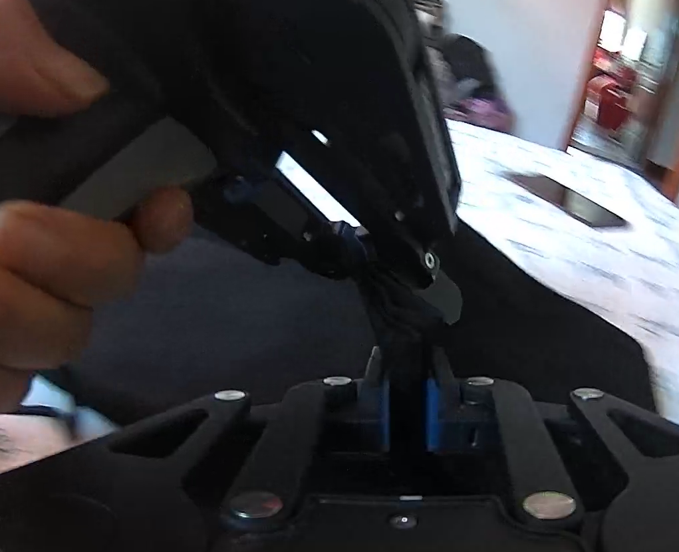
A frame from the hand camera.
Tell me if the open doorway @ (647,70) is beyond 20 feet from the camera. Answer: No.
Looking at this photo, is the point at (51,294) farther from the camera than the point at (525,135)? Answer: No.
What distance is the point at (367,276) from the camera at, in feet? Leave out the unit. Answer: 0.5
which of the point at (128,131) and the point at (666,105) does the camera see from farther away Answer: point at (666,105)
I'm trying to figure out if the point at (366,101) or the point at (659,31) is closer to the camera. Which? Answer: point at (366,101)
